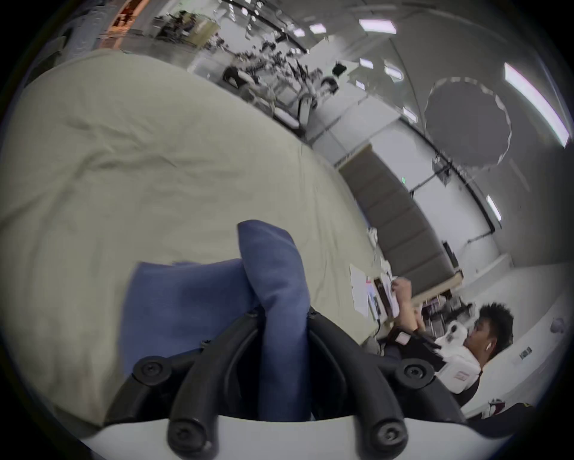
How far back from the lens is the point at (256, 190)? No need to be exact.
Somewhere near 36 centimeters.
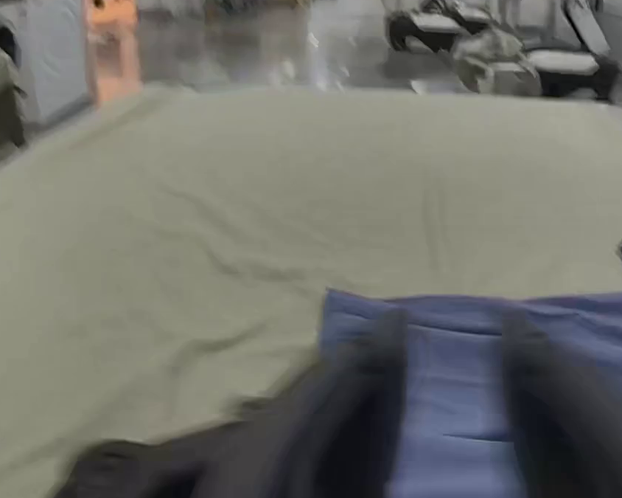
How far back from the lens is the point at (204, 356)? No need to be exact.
Somewhere near 40 centimeters.
